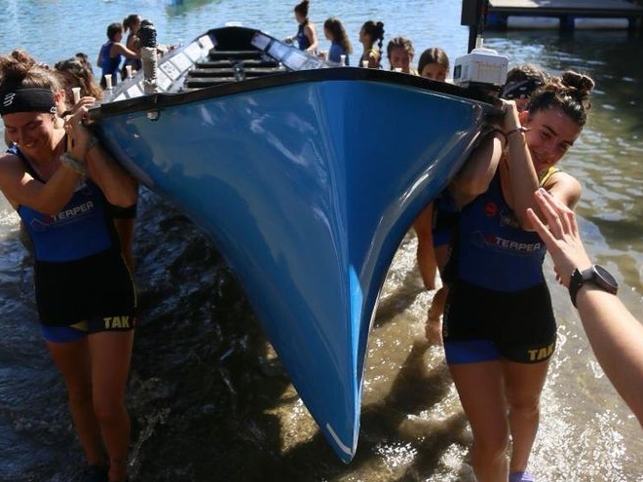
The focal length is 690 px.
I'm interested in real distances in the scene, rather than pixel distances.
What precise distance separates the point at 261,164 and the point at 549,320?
1307 mm

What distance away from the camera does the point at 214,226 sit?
10.2 feet

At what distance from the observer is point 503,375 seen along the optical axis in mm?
2780

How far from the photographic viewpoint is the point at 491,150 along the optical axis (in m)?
2.72

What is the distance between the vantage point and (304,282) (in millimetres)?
2738

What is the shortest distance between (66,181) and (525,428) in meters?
2.08

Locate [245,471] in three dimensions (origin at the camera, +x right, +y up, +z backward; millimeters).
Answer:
(-368, -1125, -3340)

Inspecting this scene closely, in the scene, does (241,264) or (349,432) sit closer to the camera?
(349,432)

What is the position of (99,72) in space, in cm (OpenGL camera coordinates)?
(-450, 343, -1380)

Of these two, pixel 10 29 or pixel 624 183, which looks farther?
pixel 10 29

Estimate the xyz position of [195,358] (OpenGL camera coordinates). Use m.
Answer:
(-0.81, -0.75, -4.37)

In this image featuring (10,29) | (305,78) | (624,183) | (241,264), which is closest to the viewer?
(305,78)

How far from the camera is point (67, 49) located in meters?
18.6

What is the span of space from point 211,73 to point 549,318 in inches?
197

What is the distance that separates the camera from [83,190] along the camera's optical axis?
2.74 m

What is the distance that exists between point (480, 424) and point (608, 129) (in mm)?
8385

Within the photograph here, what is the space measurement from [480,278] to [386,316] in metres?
2.15

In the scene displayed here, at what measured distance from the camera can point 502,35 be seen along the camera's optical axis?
770 inches

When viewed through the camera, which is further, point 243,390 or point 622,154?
point 622,154

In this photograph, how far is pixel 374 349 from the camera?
4.45 m

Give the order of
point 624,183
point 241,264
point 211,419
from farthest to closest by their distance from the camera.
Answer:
point 624,183 > point 211,419 > point 241,264

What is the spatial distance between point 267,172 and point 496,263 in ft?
3.19

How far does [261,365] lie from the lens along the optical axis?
430 cm
